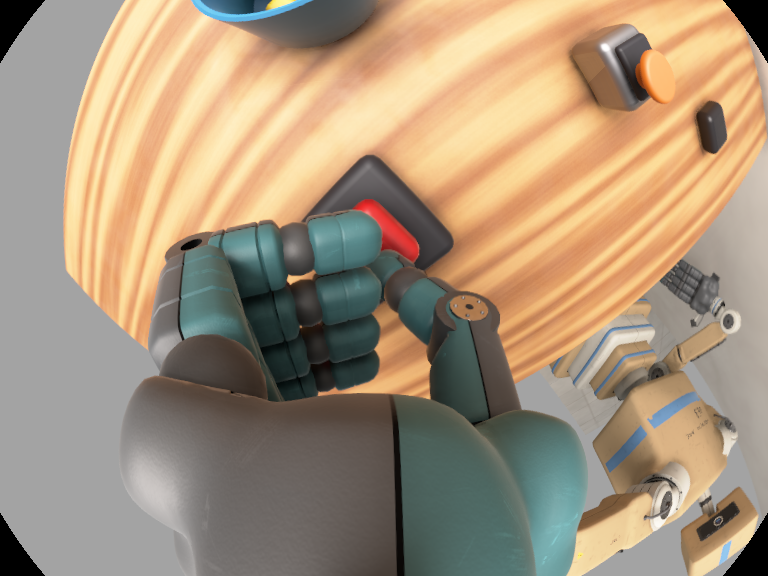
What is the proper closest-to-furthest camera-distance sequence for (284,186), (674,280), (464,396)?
(464,396)
(284,186)
(674,280)

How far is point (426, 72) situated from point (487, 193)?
0.344 feet

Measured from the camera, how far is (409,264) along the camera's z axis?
0.520ft

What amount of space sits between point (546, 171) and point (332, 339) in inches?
8.12

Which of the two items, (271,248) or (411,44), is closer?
(271,248)

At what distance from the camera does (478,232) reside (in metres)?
0.214

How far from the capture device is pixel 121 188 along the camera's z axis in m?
0.177

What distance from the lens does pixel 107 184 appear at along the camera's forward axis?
6.71 inches

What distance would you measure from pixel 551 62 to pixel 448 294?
0.201 meters

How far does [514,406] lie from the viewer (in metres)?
0.078

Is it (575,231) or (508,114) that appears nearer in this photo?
(508,114)

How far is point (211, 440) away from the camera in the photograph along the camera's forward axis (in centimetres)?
2.9

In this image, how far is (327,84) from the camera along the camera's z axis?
0.485ft

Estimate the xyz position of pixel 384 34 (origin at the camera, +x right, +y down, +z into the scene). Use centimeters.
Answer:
(0.0, -17.4, 12.6)

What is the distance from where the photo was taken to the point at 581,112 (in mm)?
144

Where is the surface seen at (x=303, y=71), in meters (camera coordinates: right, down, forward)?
(-0.057, -0.154, 0.141)

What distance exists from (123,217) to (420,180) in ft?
1.073

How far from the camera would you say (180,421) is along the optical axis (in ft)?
0.093

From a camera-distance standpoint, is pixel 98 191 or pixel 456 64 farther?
pixel 98 191

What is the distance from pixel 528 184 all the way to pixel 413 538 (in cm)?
23.2

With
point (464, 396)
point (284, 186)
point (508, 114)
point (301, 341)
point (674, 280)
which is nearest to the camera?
point (464, 396)

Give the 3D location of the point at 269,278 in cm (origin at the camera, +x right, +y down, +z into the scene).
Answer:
(-4.3, -0.4, 9.5)

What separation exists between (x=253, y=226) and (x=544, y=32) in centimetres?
24.3
